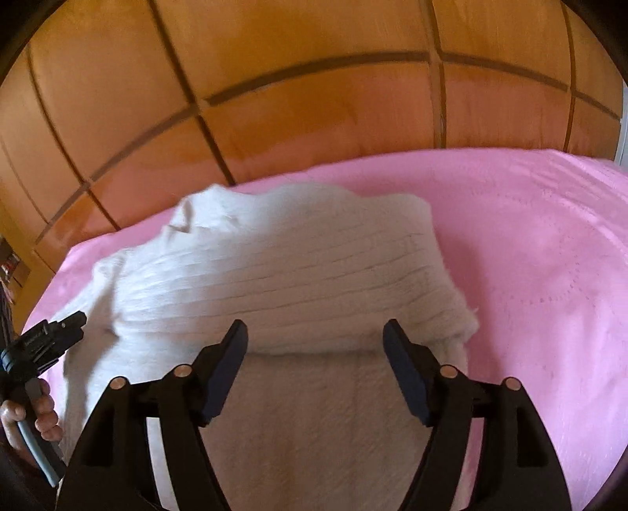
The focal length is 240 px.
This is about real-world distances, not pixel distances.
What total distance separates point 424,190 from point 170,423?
0.30 meters

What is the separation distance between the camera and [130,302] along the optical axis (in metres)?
0.22

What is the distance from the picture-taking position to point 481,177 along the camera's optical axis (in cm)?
25.6

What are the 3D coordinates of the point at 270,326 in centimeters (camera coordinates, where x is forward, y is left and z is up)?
(15.2, 2.8, -4.1)

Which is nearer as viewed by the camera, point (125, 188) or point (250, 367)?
point (250, 367)

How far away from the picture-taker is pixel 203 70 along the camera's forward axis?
24.7 centimetres

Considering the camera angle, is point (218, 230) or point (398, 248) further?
point (218, 230)

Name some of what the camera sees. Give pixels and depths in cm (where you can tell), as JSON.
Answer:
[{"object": "sweater", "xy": [283, 267], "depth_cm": 18.7}, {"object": "pink cover", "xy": [550, 256]}]

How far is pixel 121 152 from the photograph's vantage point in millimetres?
327

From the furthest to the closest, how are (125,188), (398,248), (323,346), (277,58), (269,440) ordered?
(125,188) > (277,58) > (398,248) > (323,346) > (269,440)

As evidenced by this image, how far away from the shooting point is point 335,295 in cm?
15.6

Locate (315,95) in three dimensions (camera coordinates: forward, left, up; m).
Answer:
(0.295, -0.004, 0.247)

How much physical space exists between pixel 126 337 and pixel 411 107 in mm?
481

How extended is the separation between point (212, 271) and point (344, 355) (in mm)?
139

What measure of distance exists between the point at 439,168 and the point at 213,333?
33.7 centimetres

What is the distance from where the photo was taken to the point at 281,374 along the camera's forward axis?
0.423 ft

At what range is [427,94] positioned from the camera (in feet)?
0.91

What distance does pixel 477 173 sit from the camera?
0.867ft
